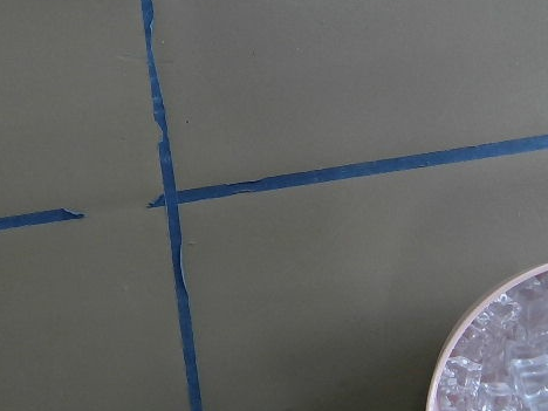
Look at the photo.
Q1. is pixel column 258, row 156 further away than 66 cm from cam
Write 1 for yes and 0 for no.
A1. 0

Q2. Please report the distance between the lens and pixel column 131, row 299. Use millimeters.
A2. About 434 mm from the camera.

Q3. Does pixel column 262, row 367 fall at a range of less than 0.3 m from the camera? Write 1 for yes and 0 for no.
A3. 0

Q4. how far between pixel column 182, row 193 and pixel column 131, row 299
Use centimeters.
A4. It comes to 9.3 cm.

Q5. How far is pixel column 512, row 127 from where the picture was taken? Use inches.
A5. Approximately 15.2 in.

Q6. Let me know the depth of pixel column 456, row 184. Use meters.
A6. 0.392 m.

